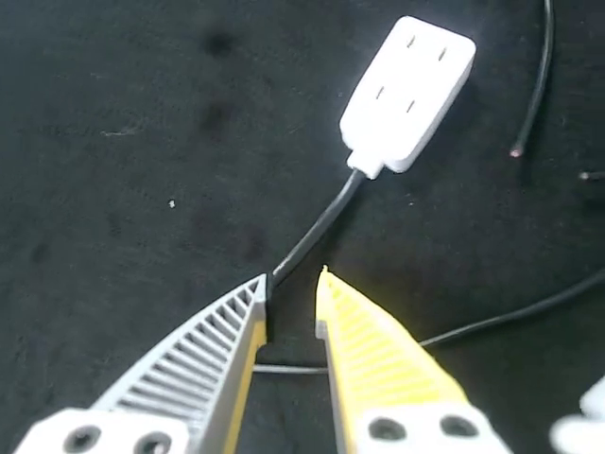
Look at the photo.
To grasp the white outlet socket seen at column 407, row 89, what opening width is needed? Answer in m. Answer: Around 0.032 m across.
What's your best estimate of how long the white outlet socket seen at column 407, row 89 is? Answer in m. Answer: 0.057 m end to end.
Depth reading at the white outlet socket seen at column 407, row 89? Answer in m. Answer: The depth is 0.152 m.
